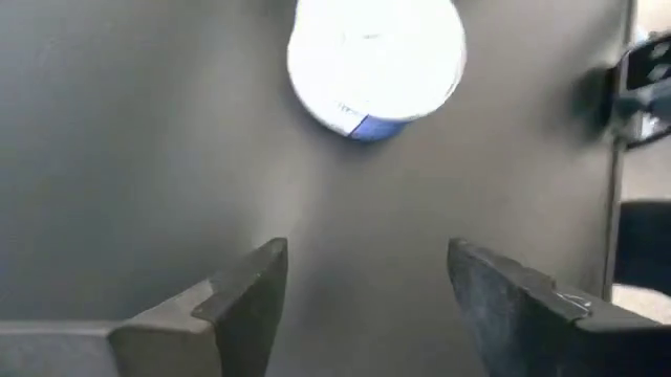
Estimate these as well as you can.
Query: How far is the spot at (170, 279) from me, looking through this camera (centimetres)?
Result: About 14.6 centimetres
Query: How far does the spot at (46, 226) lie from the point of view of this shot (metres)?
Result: About 0.135 metres
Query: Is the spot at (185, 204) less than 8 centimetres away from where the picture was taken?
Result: No
